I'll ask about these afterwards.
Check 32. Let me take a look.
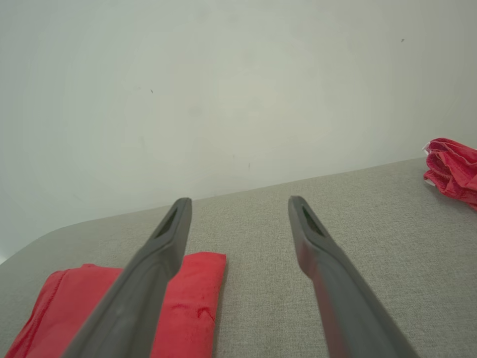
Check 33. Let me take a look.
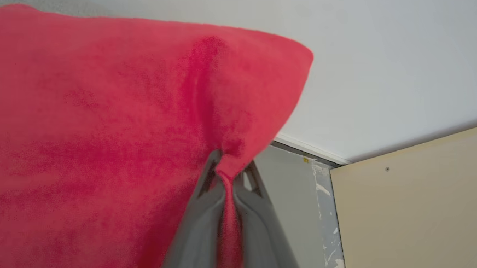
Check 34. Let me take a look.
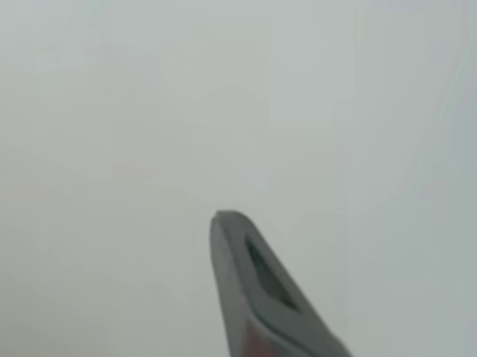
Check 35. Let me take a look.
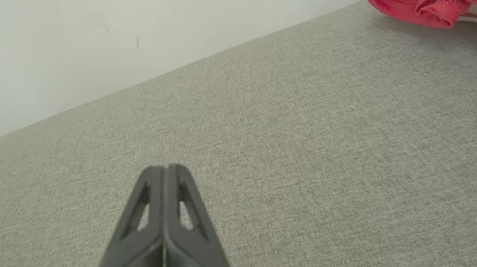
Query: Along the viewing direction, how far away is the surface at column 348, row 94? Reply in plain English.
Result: 29.4 centimetres.
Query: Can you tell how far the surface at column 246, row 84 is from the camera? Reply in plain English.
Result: Its depth is about 35.4 centimetres.
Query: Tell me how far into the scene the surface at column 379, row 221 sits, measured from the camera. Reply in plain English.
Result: Its depth is about 20.6 centimetres.
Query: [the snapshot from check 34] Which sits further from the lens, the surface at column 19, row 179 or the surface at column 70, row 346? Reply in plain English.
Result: The surface at column 70, row 346 sits farther back.
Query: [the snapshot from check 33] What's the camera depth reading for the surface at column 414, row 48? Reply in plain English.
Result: Depth: 41.7 centimetres.
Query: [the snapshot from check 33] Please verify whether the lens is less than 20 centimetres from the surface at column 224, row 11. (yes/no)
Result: No
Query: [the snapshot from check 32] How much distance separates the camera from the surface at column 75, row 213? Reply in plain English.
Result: That's 82.9 centimetres.
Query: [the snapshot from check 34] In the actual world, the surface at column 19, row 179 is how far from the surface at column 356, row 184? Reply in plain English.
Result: About 27.0 centimetres apart.
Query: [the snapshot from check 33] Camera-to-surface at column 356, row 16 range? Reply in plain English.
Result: Close to 38.4 centimetres.
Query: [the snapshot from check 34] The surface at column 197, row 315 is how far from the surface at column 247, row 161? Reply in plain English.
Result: Around 16.2 centimetres.
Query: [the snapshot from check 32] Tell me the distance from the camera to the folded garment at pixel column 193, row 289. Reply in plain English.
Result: 23.8 centimetres from the camera.
